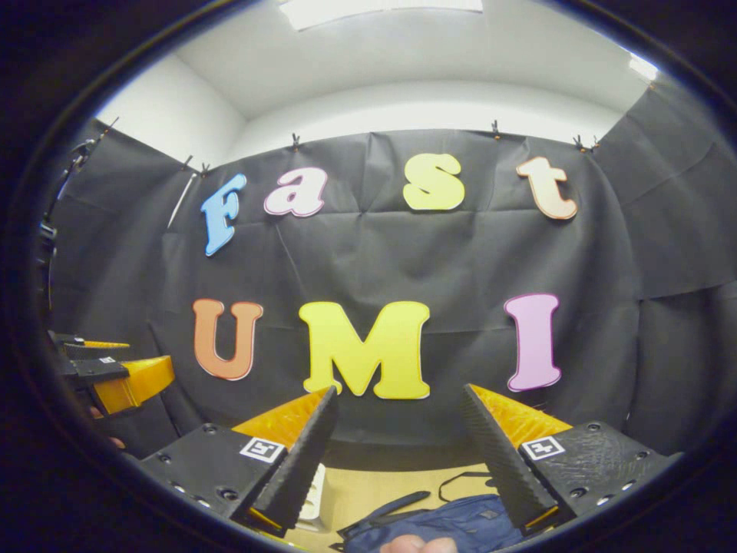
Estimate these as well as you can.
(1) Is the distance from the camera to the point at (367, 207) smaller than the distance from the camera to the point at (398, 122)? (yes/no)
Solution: yes
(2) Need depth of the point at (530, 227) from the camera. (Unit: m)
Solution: 0.632
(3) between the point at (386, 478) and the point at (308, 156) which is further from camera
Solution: point at (308, 156)
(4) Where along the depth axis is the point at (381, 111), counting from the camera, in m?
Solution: 1.000
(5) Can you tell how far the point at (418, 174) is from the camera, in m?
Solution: 0.761
